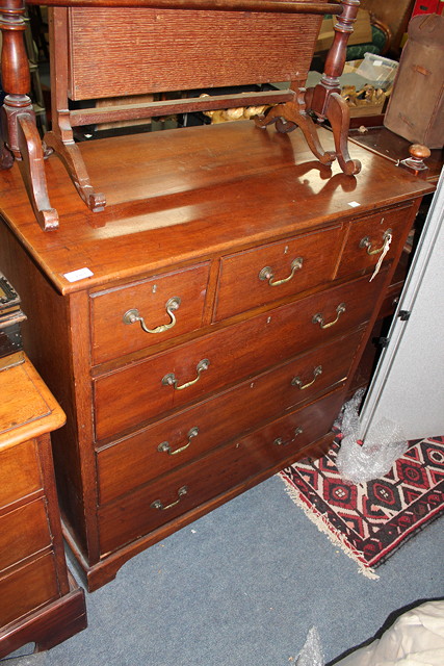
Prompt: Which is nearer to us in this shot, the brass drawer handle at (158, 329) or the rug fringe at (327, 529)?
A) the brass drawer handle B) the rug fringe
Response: A)

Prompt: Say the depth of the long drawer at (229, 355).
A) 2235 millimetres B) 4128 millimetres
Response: A)

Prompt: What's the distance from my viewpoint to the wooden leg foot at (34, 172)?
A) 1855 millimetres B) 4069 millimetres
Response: A)

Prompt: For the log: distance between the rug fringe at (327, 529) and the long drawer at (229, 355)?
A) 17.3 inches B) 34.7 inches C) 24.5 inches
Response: B)

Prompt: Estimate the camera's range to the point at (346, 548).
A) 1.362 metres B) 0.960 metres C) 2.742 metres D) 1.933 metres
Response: C)

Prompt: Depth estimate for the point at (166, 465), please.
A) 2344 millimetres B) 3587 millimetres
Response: A)

